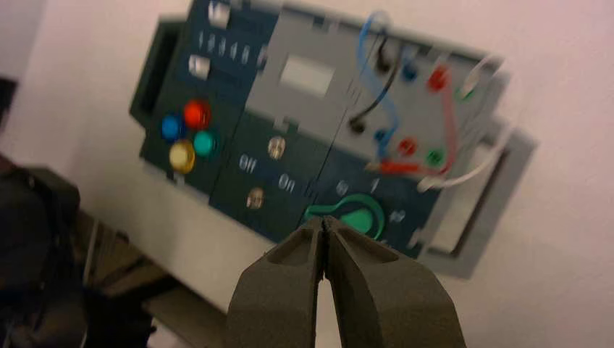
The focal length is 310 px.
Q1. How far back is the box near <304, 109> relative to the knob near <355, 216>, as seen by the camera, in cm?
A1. Approximately 3.7 cm

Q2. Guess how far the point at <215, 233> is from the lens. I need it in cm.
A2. Approximately 41.8 cm

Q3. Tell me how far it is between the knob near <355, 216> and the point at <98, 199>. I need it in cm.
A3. Approximately 44.9 cm

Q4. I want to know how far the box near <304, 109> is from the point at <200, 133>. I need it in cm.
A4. Approximately 11.1 cm

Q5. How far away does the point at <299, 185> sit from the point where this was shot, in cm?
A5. Approximately 28.3 cm

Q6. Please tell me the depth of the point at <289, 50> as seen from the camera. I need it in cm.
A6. Approximately 28.8 cm

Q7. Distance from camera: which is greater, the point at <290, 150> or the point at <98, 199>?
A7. The point at <98, 199>

